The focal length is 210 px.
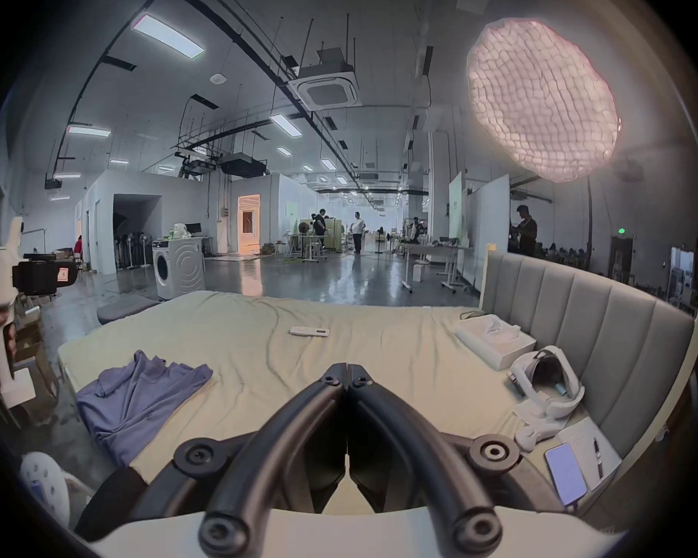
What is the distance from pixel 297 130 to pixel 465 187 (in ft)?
13.23

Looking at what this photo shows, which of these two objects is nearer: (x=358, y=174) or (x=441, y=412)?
(x=441, y=412)

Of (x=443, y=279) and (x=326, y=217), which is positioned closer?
(x=443, y=279)

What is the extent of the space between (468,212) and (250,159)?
6.60 meters

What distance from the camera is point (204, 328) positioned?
0.80m

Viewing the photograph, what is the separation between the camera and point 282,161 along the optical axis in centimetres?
698.1

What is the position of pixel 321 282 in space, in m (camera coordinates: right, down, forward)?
(-0.490, 0.058, 3.833)

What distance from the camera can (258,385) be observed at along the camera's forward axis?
1.669 ft

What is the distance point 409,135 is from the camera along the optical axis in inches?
232.76

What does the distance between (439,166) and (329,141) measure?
365.0 centimetres

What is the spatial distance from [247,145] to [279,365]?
818.7 centimetres

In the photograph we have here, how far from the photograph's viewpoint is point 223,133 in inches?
165.61

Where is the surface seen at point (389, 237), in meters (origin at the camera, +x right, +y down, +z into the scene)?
(1.297, -1.329, 6.702)

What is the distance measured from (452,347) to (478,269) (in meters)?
3.14

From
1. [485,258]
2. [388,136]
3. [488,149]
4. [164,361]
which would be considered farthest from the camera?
[388,136]

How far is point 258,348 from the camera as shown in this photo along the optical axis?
69.5cm

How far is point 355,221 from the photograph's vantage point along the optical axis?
22.587 ft

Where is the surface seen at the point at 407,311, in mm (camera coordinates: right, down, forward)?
(314, 177, 1116)

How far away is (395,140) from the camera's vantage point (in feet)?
21.48

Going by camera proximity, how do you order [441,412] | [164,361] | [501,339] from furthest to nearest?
[501,339] > [164,361] > [441,412]

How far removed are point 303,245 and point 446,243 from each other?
4.36m

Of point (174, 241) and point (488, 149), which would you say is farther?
point (488, 149)

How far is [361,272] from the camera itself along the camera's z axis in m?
4.68
